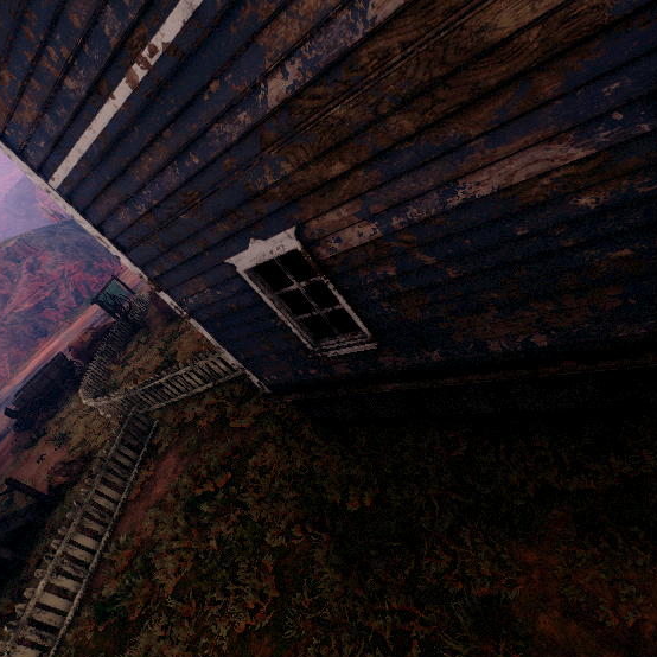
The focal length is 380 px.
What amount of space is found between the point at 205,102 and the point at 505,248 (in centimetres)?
261

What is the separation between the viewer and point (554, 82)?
85.2 inches

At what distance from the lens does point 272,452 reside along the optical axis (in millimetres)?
6844

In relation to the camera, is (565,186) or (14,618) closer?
(565,186)

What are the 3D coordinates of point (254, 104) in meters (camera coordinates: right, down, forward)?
(-0.56, -1.67, 2.74)

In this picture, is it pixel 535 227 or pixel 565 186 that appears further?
pixel 535 227

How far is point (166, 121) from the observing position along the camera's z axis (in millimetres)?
3037

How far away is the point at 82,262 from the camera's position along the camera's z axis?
42.5 m

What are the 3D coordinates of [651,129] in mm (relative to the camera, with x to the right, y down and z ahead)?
(1832, -1136, 2204)

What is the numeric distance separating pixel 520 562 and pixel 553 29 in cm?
440

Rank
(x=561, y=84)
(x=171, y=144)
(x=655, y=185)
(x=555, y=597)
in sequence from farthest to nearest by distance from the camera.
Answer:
(x=555, y=597) → (x=171, y=144) → (x=655, y=185) → (x=561, y=84)

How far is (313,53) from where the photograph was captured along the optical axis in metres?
2.38

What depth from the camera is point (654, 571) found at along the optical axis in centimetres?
340

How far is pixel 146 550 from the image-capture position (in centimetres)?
694

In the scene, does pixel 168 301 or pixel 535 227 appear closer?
pixel 535 227

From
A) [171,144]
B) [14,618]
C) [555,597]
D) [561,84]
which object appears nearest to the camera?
[561,84]

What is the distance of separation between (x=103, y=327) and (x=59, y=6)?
59.0 feet

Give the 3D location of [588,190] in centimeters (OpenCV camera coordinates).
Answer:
(171, -92, 256)

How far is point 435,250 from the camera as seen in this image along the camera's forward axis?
10.6ft

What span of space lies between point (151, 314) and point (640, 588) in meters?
20.2

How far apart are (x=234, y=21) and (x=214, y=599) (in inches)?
261

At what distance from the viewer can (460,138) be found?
2.52m

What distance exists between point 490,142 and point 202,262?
3112 millimetres
